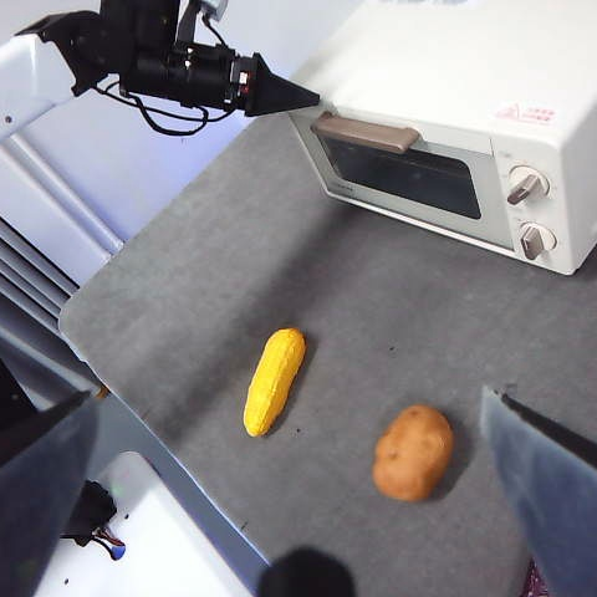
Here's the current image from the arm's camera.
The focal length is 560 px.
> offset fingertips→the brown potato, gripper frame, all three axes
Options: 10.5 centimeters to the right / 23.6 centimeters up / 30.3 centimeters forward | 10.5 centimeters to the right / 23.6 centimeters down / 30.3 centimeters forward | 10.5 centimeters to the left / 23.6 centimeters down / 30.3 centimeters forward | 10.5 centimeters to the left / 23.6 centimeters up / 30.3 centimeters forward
10.5 centimeters to the right / 23.6 centimeters down / 30.3 centimeters forward
